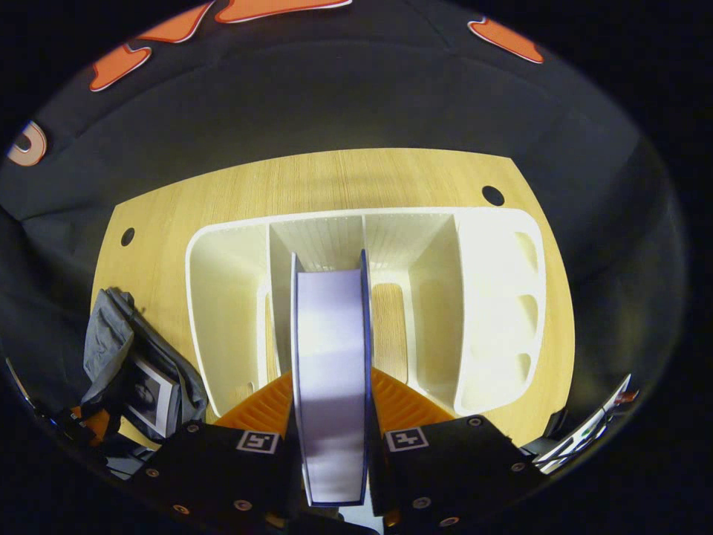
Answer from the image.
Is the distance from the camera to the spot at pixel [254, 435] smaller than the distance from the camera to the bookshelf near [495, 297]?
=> Yes.
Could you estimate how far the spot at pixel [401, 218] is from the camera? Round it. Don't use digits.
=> Nineteen centimetres.
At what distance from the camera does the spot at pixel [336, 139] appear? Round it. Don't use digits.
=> Forty centimetres.
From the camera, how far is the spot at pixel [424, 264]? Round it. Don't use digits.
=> Twenty-eight centimetres.
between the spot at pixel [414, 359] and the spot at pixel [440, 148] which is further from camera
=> The spot at pixel [440, 148].
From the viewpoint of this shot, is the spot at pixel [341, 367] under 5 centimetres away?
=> No.
